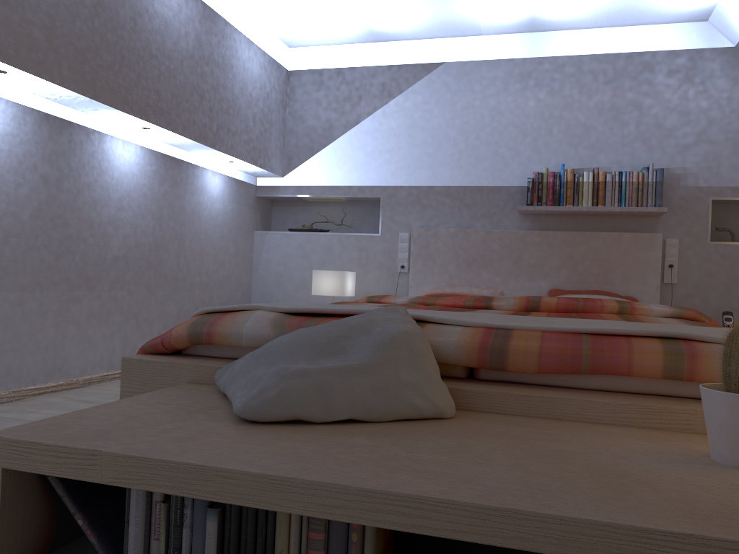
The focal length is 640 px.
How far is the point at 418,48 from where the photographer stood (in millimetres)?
4678

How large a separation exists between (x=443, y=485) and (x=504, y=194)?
147 inches

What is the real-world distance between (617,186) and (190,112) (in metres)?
2.67

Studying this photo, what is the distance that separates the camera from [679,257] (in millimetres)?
4161

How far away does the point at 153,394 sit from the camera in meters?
1.55

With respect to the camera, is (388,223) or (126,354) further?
(388,223)

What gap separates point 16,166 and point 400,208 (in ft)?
8.51

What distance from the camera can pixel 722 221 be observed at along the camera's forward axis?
14.3 feet

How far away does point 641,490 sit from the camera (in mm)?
969

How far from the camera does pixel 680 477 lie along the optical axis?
1.04m

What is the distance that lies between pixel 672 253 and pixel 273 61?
3083 millimetres

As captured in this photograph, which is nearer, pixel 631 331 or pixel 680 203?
pixel 631 331

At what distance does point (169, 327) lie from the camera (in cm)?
397

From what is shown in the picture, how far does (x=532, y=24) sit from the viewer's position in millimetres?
4313

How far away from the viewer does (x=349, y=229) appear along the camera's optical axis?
512 cm

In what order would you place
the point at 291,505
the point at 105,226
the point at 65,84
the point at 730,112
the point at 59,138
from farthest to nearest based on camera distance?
the point at 730,112
the point at 105,226
the point at 59,138
the point at 65,84
the point at 291,505

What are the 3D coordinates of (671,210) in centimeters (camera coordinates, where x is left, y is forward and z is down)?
(-197, 418, -44)

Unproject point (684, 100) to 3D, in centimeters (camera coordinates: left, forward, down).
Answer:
(-205, 417, -115)

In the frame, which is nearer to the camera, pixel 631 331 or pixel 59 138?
pixel 631 331

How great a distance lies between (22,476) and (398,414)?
72 centimetres

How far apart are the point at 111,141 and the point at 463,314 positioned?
230cm

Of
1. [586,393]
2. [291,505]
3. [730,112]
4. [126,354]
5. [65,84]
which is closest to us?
[291,505]

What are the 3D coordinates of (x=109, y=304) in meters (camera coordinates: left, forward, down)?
(1.39, 3.43, 0.15)
